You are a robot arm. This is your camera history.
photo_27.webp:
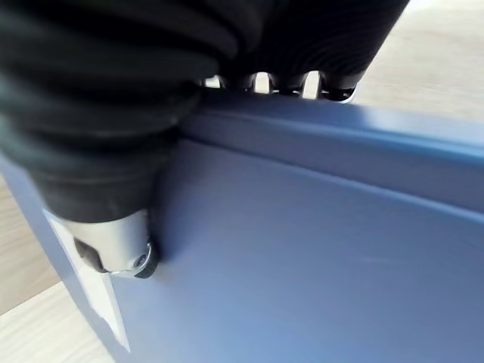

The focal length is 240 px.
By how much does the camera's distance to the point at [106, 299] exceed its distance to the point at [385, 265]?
~8.9 cm
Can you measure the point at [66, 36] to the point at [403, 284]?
~9.3 cm
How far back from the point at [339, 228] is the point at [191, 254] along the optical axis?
~3.5 cm
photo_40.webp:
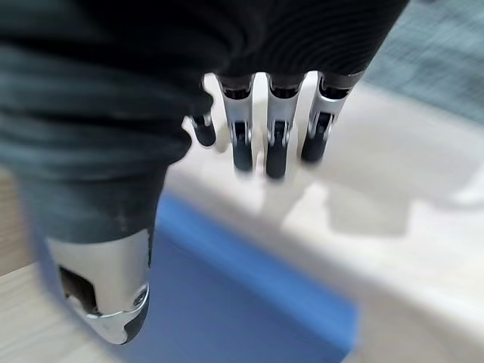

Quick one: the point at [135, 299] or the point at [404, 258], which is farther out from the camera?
The point at [404, 258]
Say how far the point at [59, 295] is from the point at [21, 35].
~36.7 cm
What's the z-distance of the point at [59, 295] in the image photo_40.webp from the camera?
~30.9 cm
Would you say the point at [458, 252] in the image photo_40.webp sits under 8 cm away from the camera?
No
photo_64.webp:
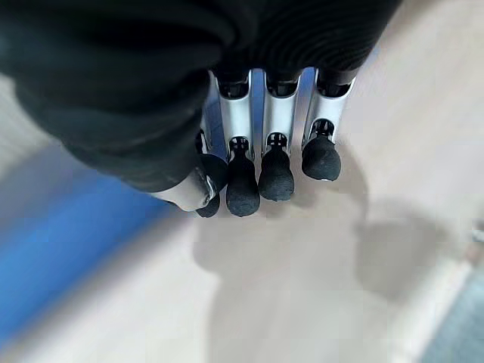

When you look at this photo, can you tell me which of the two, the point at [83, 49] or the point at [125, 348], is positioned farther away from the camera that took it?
The point at [125, 348]
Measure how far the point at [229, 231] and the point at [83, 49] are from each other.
~13.1 cm
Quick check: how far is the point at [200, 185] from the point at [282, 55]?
~5.2 cm
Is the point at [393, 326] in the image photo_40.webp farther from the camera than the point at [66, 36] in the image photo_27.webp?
Yes
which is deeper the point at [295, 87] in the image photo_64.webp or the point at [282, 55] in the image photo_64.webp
The point at [295, 87] in the image photo_64.webp
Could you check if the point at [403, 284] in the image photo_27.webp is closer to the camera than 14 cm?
Yes
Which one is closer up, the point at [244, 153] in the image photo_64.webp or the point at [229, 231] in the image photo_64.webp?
The point at [244, 153] in the image photo_64.webp
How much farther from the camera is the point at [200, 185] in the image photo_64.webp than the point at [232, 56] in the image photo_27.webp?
3.2 cm
